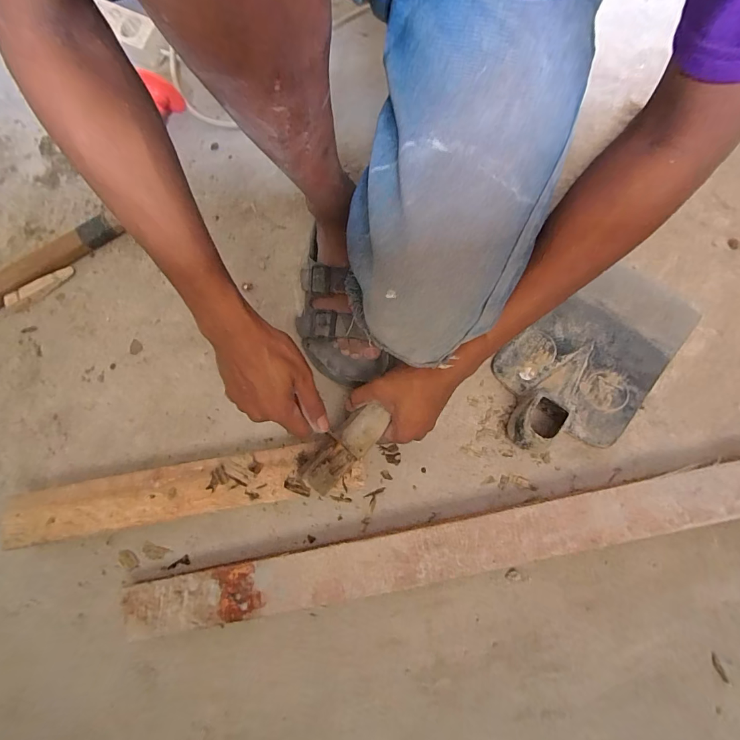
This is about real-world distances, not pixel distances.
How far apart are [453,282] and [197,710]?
1.634 ft

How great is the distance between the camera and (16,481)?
1.525 ft

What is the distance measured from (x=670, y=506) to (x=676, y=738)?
0.745 ft

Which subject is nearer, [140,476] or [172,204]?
[172,204]

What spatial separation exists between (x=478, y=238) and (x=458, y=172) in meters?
0.049

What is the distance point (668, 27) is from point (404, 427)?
865mm

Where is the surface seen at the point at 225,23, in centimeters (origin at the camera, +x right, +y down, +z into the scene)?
(-6.9, -16.5, 17.8)

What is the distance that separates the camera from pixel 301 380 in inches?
14.00

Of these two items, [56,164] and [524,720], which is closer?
[524,720]

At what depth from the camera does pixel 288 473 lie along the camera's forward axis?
42.2cm

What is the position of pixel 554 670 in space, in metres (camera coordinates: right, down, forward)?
(0.194, 0.316, 0.392)

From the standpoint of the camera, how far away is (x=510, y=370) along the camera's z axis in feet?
1.574

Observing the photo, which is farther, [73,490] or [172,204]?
[73,490]

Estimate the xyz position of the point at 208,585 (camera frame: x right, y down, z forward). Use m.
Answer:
(-0.172, 0.230, 0.398)

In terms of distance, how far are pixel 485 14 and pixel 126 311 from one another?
0.531 metres

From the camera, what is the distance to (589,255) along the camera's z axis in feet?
0.960

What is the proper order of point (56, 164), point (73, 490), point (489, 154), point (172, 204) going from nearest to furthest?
1. point (489, 154)
2. point (172, 204)
3. point (73, 490)
4. point (56, 164)

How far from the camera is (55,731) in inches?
15.30

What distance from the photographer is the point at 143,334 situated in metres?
0.518

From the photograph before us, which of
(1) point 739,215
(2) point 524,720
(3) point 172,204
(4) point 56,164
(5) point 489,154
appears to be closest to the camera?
(5) point 489,154

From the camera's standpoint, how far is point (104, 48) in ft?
0.877

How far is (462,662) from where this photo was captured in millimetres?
400

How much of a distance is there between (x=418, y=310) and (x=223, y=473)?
0.294 meters
